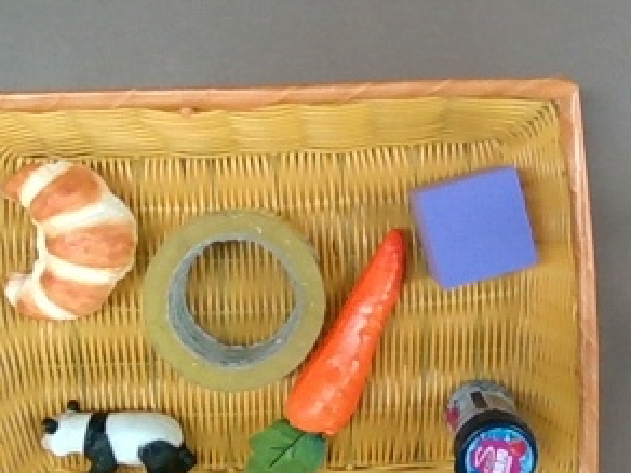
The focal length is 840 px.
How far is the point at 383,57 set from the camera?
1.818 ft

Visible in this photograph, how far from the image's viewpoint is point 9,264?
56.2cm

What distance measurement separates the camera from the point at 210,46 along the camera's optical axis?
0.558 meters

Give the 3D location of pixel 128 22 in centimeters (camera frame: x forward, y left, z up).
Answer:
(55.8, 11.9, 13.8)

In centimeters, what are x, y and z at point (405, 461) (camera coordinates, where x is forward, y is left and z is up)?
(57.1, -6.2, -15.6)

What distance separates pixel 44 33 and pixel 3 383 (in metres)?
0.228

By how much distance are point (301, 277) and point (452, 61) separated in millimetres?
176

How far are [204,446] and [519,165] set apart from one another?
28.5cm

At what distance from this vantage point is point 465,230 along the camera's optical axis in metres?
0.493

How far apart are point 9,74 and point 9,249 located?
0.372 feet

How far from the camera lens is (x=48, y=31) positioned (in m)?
0.561

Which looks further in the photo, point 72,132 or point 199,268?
point 199,268

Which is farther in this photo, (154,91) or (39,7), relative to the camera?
(39,7)

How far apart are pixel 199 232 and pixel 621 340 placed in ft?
0.969

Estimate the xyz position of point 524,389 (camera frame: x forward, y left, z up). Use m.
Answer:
(0.554, -0.141, -0.104)

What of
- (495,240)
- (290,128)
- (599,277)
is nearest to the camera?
(495,240)

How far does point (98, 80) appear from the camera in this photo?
0.562m

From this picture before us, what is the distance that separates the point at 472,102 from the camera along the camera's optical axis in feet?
1.632

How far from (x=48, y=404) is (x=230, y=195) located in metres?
0.187

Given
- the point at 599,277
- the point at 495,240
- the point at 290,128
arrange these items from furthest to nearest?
the point at 599,277 → the point at 290,128 → the point at 495,240

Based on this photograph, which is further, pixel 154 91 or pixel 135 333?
pixel 135 333

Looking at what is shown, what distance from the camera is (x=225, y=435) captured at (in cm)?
57.8

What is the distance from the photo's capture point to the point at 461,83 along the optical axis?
1.614 feet
